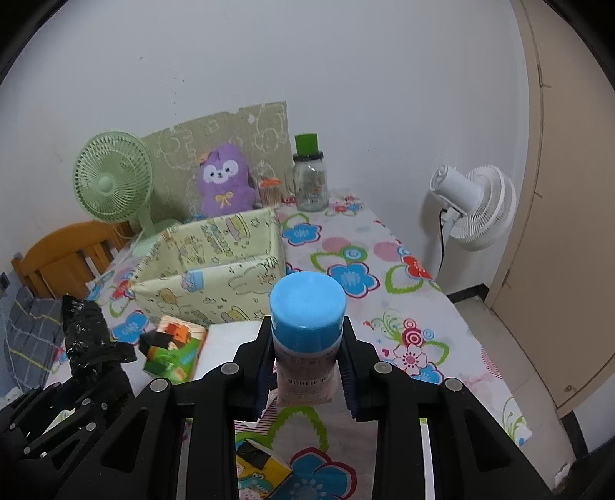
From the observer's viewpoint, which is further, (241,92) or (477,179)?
(477,179)

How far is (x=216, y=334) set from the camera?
241 mm

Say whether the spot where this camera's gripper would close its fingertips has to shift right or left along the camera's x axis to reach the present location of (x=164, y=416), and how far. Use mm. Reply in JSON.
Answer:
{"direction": "left", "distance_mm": 42}

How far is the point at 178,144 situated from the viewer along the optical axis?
0.532 m

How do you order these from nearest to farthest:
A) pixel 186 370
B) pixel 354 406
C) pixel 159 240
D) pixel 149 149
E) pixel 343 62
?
pixel 354 406 → pixel 186 370 → pixel 159 240 → pixel 343 62 → pixel 149 149

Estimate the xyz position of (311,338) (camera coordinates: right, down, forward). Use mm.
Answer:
(2, 25, 77)

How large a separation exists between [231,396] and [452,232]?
2.510 feet

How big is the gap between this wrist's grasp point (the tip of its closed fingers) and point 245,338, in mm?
132

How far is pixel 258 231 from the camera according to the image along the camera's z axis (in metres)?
0.378

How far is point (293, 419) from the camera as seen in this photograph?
7.69 inches

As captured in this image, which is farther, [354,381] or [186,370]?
[186,370]

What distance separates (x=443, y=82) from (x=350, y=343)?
87.2cm

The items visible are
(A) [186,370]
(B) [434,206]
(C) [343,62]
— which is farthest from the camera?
(B) [434,206]

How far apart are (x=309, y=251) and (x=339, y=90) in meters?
0.472

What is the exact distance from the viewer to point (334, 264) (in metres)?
0.392

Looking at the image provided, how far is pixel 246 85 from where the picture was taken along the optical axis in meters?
0.479

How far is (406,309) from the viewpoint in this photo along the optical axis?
29.4 cm

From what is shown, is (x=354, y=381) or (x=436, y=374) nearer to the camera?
(x=354, y=381)

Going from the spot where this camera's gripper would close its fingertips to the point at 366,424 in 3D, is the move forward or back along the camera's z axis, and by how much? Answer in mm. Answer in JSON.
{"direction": "forward", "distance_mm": 53}

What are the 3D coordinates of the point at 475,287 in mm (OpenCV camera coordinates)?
(1008, 145, 1140)

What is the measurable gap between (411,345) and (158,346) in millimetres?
282

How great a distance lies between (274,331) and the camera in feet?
0.284

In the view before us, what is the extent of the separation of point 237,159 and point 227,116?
13.5cm

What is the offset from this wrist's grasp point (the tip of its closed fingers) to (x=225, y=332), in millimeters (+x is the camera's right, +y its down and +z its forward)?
(-89, 39, 114)

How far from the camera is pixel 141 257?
492mm

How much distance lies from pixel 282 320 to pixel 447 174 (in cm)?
66.9

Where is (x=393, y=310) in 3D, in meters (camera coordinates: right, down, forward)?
(0.117, 0.063, 0.296)
